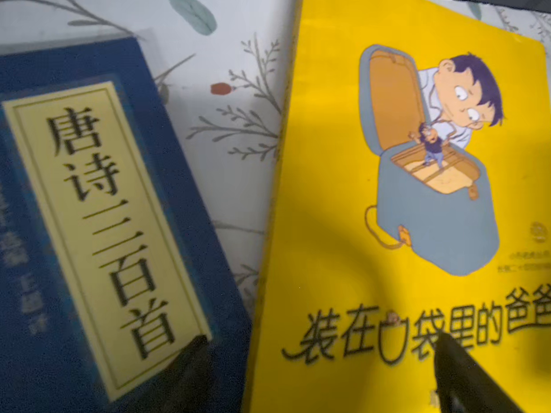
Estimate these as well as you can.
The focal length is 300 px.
Query: Is the labelled navy book at pixel column 31, row 236 inside 6 inches of the manipulator's finger tips?
Result: Yes.
